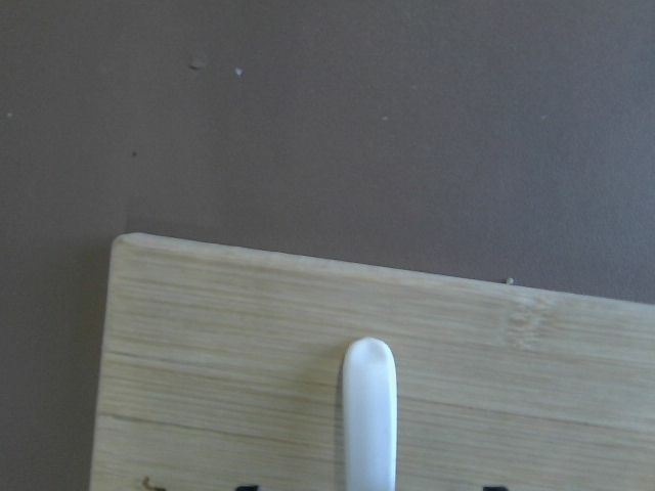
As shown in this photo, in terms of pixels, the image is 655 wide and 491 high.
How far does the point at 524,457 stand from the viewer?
6.43 inches

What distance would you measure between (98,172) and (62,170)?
0.01 metres

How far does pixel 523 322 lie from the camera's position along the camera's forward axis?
0.16 meters

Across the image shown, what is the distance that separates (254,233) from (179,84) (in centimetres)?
6.1

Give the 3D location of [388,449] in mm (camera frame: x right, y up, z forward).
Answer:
(19, -65, 151)

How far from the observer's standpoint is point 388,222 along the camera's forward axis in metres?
0.17

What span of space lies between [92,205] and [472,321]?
0.476 ft

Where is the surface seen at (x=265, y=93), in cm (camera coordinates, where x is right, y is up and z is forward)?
(-2.3, 5.5, 17.3)

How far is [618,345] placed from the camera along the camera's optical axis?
159 millimetres

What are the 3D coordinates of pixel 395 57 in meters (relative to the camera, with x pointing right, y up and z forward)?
(0.024, 0.067, 0.170)

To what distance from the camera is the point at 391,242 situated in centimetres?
17.6

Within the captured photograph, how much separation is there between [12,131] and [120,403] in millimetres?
109

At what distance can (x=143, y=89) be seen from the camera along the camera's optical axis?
174 millimetres

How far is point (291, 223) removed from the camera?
176 millimetres

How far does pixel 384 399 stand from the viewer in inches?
5.98

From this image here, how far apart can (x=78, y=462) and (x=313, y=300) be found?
0.392ft

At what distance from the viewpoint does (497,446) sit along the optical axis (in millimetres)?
163
